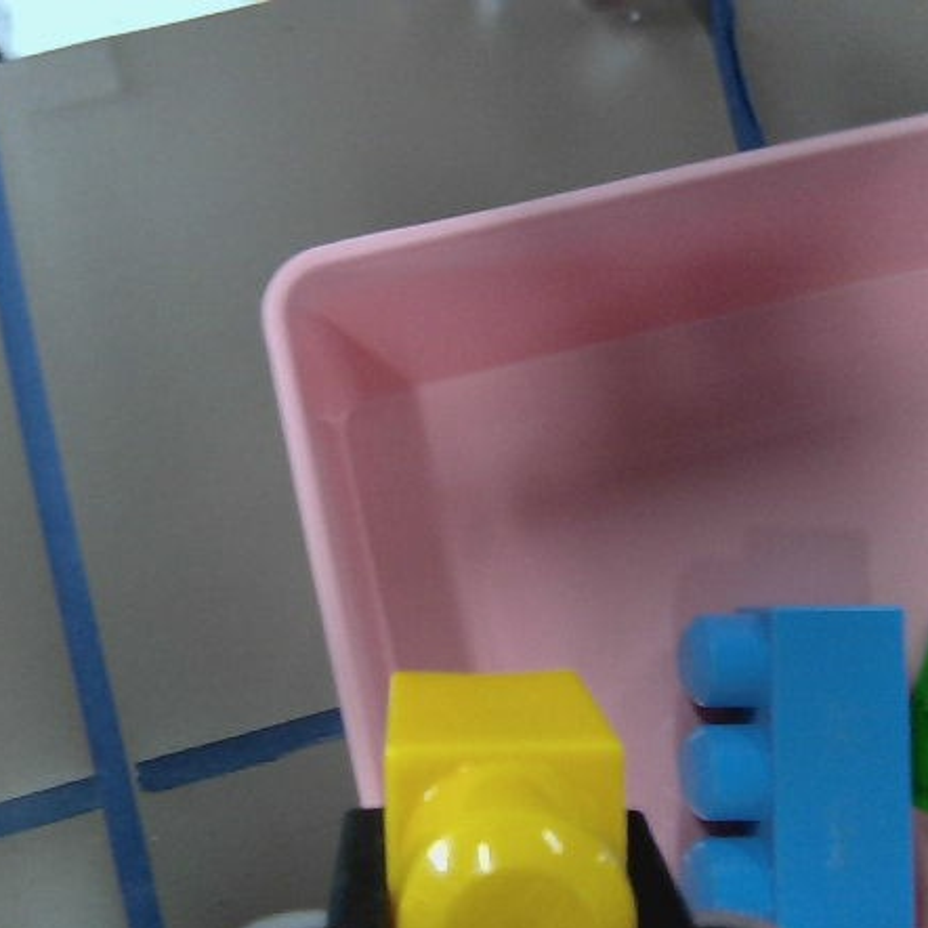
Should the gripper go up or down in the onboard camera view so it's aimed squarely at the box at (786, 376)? up
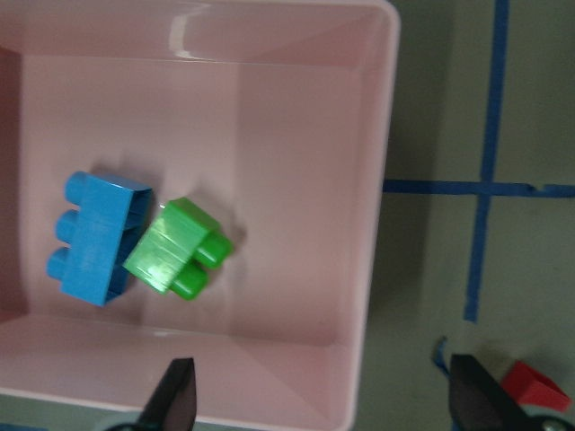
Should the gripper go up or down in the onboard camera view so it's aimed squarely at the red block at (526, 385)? down
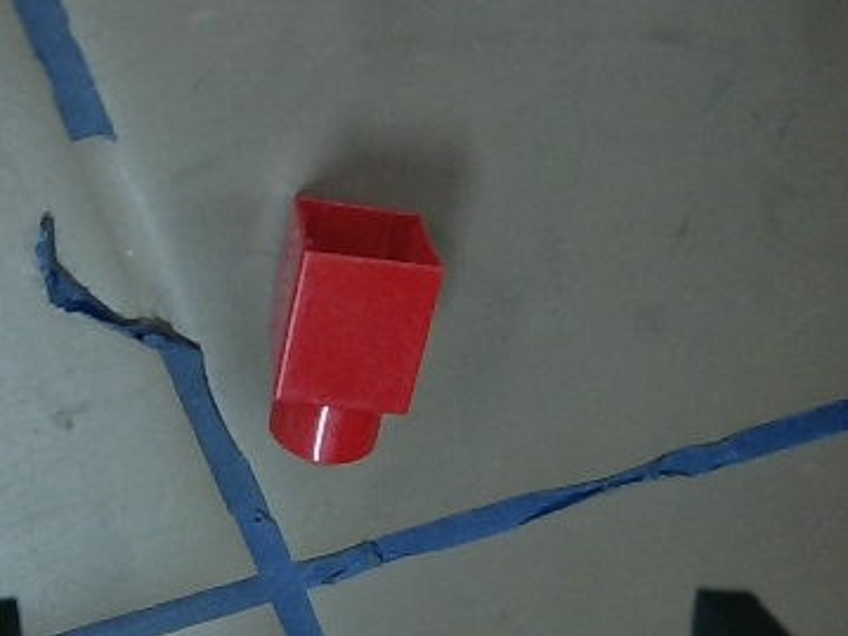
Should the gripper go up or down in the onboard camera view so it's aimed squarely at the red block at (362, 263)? up
